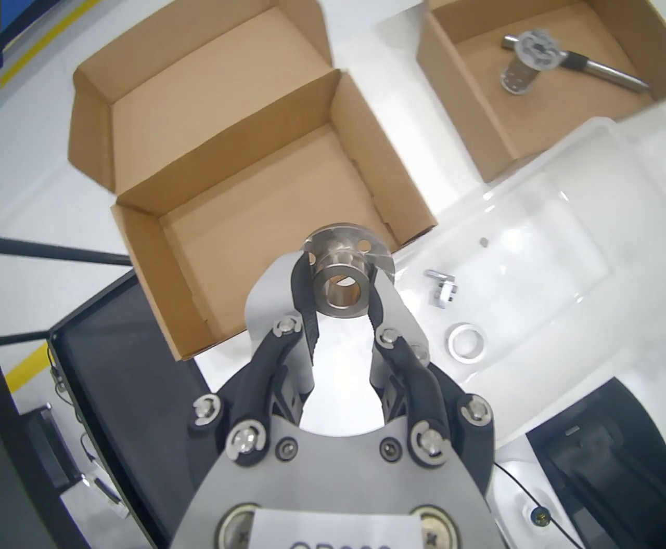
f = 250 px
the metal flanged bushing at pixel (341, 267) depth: 12.7 cm
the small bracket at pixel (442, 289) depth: 31.6 cm
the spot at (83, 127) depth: 28.4 cm
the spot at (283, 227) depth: 34.1 cm
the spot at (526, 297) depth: 31.4 cm
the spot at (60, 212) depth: 105.8 cm
